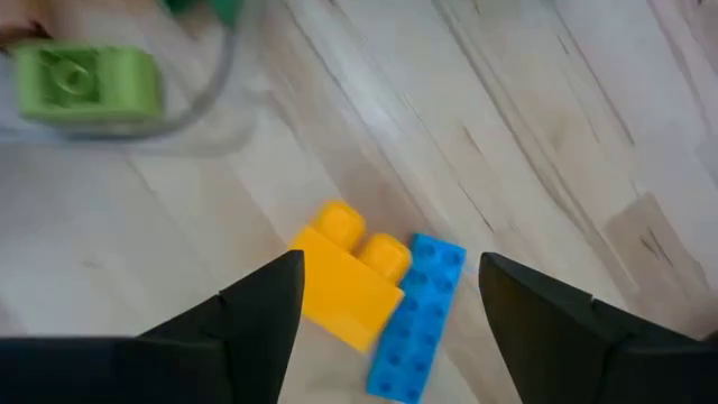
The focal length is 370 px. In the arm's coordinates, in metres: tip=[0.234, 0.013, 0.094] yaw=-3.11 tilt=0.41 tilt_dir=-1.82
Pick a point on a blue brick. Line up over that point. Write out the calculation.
Blue brick: pixel (410, 340)
Where the gripper would land: (360, 246)
Offset right in the image ≈ 0.030 m
Offset up in the image ≈ -0.055 m
Image right, in the arm's axes = (cos(yaw), sin(yaw)) = (cos(-3.11), sin(-3.11)) = (-1.000, -0.032)
Image up, in the arm's axes = (-sin(yaw), cos(yaw)) = (0.032, -1.000)
Move = offset right × image right + offset up × image up = 0.030 × (-1.000, -0.032) + (-0.055) × (0.032, -1.000) = (-0.032, 0.054) m
New position = tip + move = (0.234, 0.013) + (-0.032, 0.054) = (0.202, 0.067) m
Length of the move = √((-0.032)² + 0.054²) = 0.063 m
Lined up to begin with (within 0.02 m)? 0.063 ≥ 0.02, so no
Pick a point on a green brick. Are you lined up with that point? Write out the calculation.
Green brick: pixel (83, 83)
Where the gripper would land: (360, 246)
Offset right in the image ≈ -0.137 m
Offset up in the image ≈ 0.080 m
Image right, in the arm's axes = (cos(yaw), sin(yaw)) = (cos(-3.11), sin(-3.11)) = (-1.000, -0.032)
Image up, in the arm's axes = (-sin(yaw), cos(yaw)) = (0.032, -1.000)
Move = offset right × image right + offset up × image up = -0.137 × (-1.000, -0.032) + 0.080 × (0.032, -1.000) = (0.140, -0.076) m
New position = tip + move = (0.234, 0.013) + (0.140, -0.076) = (0.374, -0.063) m
Length of the move = √(0.140² + (-0.076)²) = 0.159 m
Lined up (within 0.02 m)? 0.159 ≥ 0.02, so no
